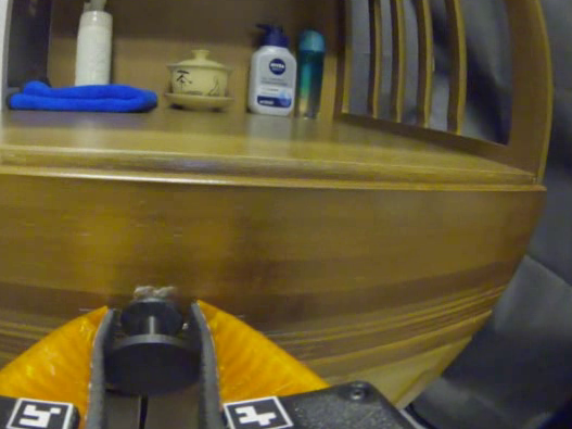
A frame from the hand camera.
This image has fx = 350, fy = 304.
Input: Quick one: depth of the white pump bottle seen at 94,37?
A. 7.5 centimetres
B. 3.6 centimetres
C. 15.4 centimetres
D. 31.8 centimetres
Output: D
Input: Depth of the folded blue cloth seen at 83,96 from the viewer?
A. 83.6 centimetres
B. 26.9 centimetres
C. 147.3 centimetres
D. 47.5 centimetres
Output: B
Input: Could you work out the distance between the white pump bottle seen at 94,37 and the small lidded ceramic cup seen at 199,77?
A. 5.2 centimetres
B. 3.1 centimetres
C. 8.6 centimetres
D. 14.4 centimetres
Output: D
Input: Would you say the dark round drawer knob seen at 149,350 is behind the small lidded ceramic cup seen at 199,77, depth-wise, from the camera's view?
A. No
B. Yes
Output: A
